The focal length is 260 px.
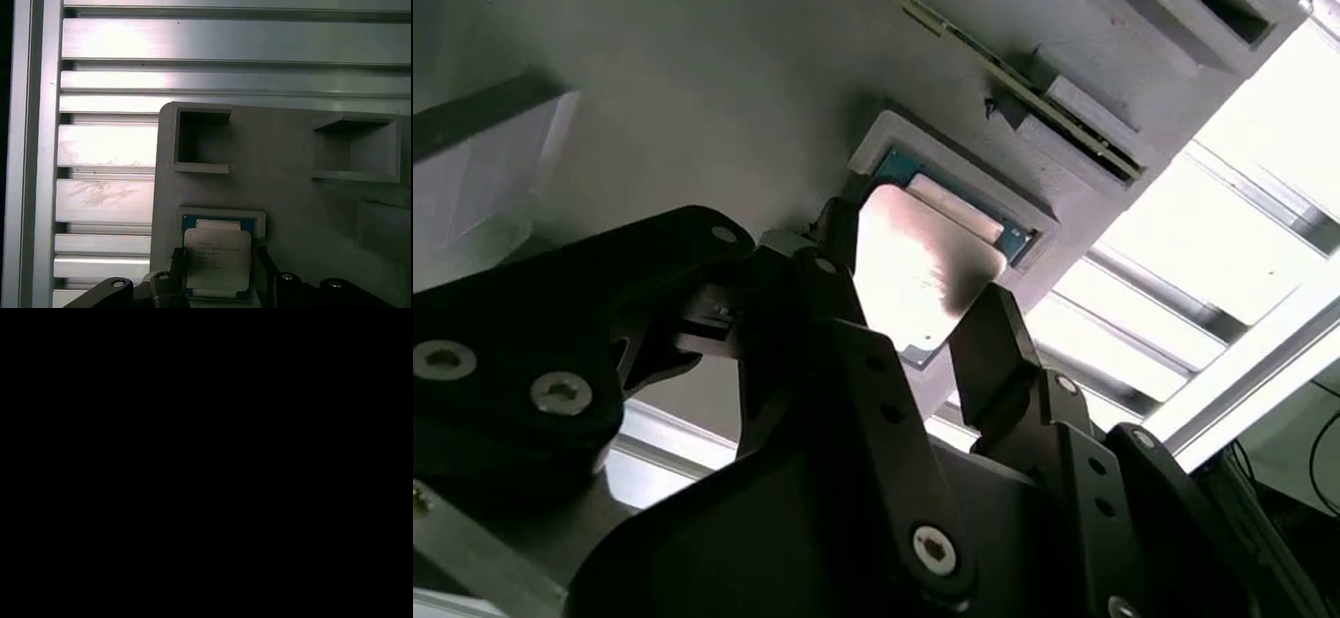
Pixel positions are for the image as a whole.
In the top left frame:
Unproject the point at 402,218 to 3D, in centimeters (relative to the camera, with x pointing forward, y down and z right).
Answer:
(13.8, 3.4, 10.9)

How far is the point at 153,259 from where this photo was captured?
174 millimetres

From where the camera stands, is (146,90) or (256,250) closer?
(256,250)

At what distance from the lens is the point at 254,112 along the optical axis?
0.585 ft

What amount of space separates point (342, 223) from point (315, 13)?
153 mm

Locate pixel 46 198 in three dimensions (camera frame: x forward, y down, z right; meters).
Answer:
(0.183, 0.031, -0.115)

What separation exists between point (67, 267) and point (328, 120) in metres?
0.205

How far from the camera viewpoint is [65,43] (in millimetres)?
187

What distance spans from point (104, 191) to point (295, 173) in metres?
0.136

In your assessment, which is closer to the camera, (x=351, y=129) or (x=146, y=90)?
(x=351, y=129)

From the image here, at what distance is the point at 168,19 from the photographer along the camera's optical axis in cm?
18.7

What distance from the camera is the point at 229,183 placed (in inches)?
6.95

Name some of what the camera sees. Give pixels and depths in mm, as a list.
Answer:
- cpu [217, 260]: 159 mm

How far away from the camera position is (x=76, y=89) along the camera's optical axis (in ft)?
0.613

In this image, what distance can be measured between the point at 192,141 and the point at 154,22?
0.306 feet

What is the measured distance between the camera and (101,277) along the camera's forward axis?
18.2 centimetres

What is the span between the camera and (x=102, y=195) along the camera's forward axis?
18.4cm
